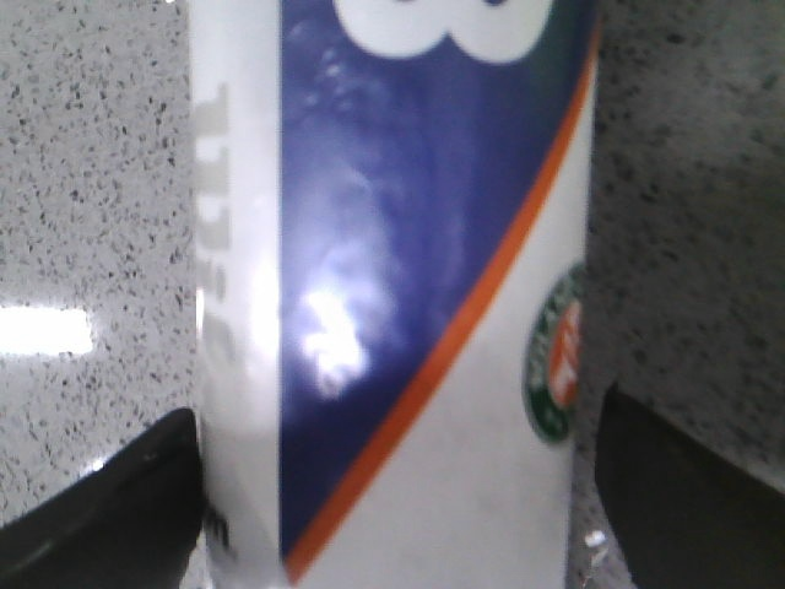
Going by the picture from the wrist, should the gripper shift up or shift down to point at the can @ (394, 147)? Answer: Up.
Need depth of the can from the camera. Answer: 2.9 inches.
